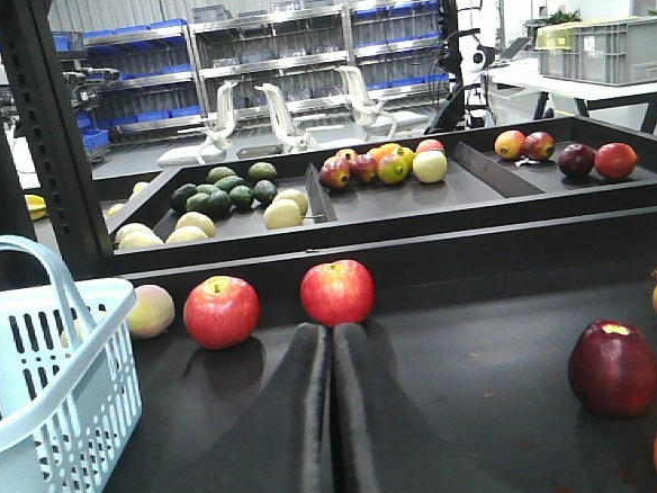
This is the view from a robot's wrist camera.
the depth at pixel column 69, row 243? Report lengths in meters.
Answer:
0.855 meters
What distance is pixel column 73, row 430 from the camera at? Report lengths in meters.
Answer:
0.462 meters
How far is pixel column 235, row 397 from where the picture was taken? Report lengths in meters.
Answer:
0.638 meters
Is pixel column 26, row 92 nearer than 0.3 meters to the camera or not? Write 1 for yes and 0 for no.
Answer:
0
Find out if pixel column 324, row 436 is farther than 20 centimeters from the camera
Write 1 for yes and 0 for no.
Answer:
0
